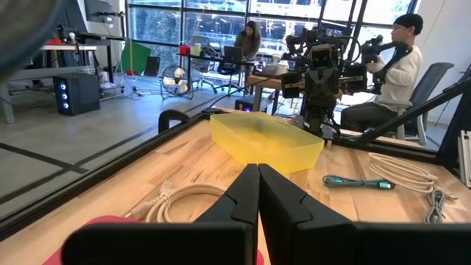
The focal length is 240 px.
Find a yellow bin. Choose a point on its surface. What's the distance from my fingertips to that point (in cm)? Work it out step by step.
Where the fingertips would meet: pixel (259, 176), depth ≈ 11.0 cm
Yellow bin: pixel (255, 136), depth ≈ 72.3 cm
Ahead = object depth - fingertip depth = 72.3 - 11.0 = 61.3 cm
Right of the fingertips ≈ 4.6 cm
Down from the fingertips ≈ -1.4 cm
Straight-line distance = √(ahead² + right² + down²) = √(61.3² + 4.6² + (-1.4)²) = 61.5 cm
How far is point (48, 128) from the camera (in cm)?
274.9
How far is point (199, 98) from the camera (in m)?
4.677
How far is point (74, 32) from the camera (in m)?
3.412
